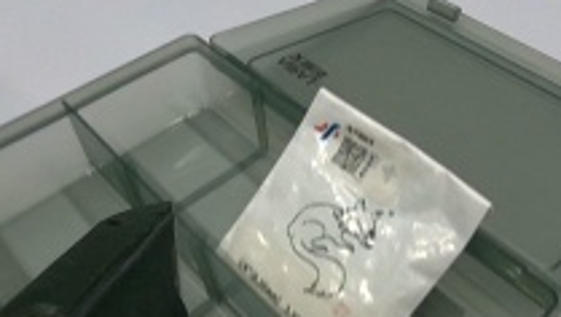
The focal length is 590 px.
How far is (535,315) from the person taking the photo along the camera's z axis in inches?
6.78

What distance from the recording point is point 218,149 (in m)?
0.278

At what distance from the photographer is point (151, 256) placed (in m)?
0.086

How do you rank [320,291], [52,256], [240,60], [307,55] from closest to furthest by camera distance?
[320,291] < [52,256] < [240,60] < [307,55]

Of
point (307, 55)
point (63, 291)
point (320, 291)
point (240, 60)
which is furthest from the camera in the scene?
point (307, 55)

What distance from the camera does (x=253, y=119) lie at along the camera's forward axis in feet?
0.923

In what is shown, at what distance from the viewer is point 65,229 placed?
25.4cm

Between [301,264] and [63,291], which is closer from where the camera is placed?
[63,291]

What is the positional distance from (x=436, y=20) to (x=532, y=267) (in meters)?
0.191

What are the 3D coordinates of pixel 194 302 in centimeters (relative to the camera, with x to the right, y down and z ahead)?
(-3.2, 5.4, 22.2)

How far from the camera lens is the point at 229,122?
0.290 m

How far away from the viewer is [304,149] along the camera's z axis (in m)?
0.220

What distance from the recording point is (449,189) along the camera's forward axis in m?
0.187

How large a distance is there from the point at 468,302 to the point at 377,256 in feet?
0.145

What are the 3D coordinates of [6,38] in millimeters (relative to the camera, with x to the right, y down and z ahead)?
(-154, -67, 358)

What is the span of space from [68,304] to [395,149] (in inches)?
5.81

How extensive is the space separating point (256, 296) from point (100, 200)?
0.108m

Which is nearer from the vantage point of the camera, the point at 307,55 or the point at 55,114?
the point at 55,114

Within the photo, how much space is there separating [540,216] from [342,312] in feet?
0.317

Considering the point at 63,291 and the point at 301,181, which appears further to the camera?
the point at 301,181

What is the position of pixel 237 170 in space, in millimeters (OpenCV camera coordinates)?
(-19, 6, 268)

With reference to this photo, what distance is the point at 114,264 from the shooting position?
3.08 inches

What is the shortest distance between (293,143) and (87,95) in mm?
93
